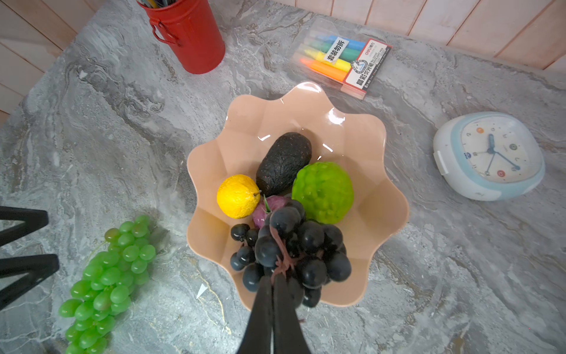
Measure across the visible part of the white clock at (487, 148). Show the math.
Physical span ≈ 10.0 cm
Edge pixels: (483, 112), (494, 200)
Apparent span = √((494 − 483)² + (200 − 112)²) = 89 px
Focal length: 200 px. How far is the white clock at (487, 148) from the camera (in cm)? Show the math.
Distance from the camera = focal length × physical span ÷ apparent span = 200 × 10.0 ÷ 89 = 22.5 cm
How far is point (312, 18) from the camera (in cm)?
37.4
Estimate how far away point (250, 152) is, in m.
0.294
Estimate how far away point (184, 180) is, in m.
0.321
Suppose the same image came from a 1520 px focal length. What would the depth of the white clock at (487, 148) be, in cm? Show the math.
Distance from the camera = focal length × physical span ÷ apparent span = 1520 × 10.0 ÷ 89 = 170.8 cm
